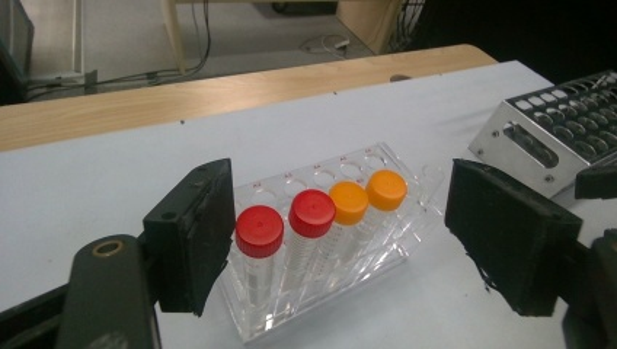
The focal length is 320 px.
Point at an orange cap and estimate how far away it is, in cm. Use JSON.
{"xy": [348, 194], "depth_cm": 15.9}
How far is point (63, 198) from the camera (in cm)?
26.9
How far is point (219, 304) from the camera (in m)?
0.232
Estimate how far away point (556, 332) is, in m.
0.254
